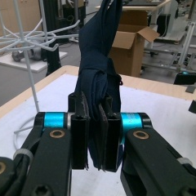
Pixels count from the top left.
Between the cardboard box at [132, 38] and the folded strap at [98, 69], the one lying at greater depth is the cardboard box.
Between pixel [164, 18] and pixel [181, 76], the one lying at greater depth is pixel [164, 18].
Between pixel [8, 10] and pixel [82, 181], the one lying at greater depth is pixel [8, 10].
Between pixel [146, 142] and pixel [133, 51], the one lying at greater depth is pixel [133, 51].
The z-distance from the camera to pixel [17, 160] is 59 mm.
